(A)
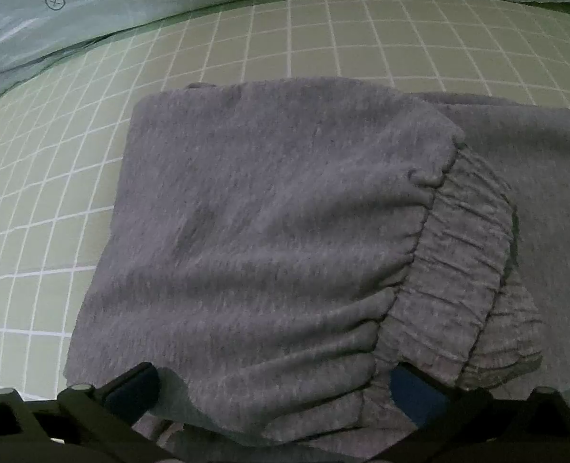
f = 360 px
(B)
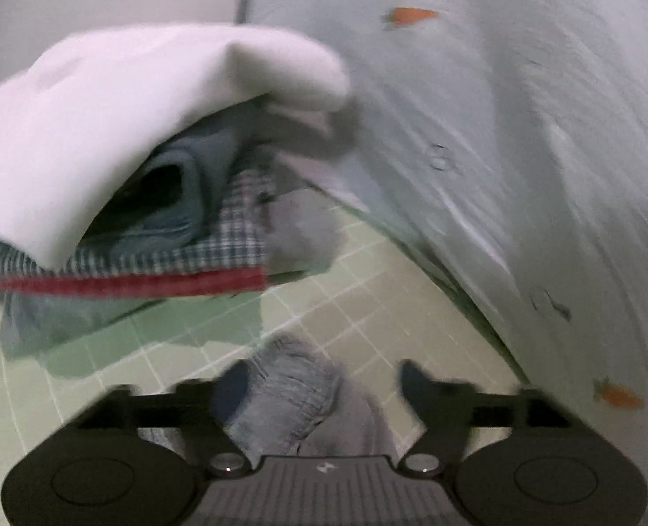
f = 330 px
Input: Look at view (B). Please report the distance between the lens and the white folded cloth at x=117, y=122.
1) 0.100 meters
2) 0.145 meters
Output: 2
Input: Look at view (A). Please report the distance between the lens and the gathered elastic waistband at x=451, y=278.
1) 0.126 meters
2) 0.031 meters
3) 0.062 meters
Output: 1
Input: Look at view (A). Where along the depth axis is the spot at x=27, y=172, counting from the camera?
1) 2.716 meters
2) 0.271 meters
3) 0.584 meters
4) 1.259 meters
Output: 2
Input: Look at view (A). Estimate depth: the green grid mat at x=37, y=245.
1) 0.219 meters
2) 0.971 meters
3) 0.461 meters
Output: 1
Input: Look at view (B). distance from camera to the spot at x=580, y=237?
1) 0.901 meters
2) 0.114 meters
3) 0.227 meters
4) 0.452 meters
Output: 3
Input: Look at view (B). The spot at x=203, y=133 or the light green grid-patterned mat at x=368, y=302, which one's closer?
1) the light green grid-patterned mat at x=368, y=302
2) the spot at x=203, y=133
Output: 2
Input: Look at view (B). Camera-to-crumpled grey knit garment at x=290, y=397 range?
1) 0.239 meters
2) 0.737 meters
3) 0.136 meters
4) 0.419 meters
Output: 1
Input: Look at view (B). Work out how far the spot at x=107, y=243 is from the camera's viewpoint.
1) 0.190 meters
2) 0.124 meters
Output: 1
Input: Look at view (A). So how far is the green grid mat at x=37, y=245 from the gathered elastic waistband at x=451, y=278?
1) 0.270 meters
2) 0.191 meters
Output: 1
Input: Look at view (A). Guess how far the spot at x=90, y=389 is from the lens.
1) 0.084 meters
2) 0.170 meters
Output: 1
